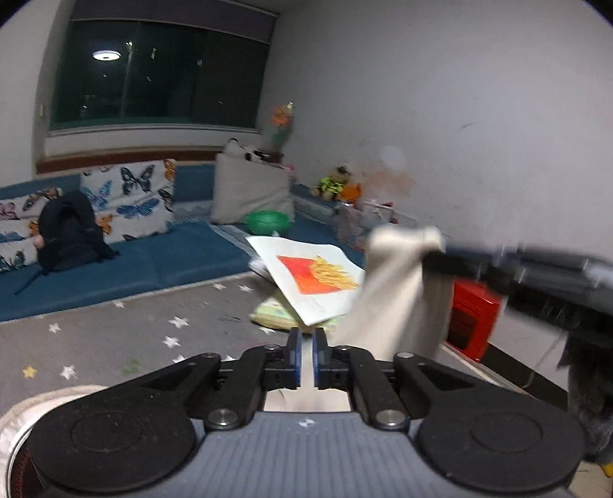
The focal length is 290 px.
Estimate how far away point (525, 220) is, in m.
1.09
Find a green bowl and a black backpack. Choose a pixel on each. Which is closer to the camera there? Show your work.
Green bowl: at (266, 221), depth ~ 161.4 cm
Black backpack: at (69, 230), depth ~ 93.2 cm
Compare the depths: 93.2 < 161.4
Closer to the camera: black backpack
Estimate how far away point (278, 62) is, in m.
2.22
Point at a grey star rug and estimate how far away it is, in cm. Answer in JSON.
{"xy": [115, 337], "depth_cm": 34.2}
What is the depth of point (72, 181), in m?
1.13
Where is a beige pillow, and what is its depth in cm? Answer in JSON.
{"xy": [249, 188], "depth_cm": 180.8}
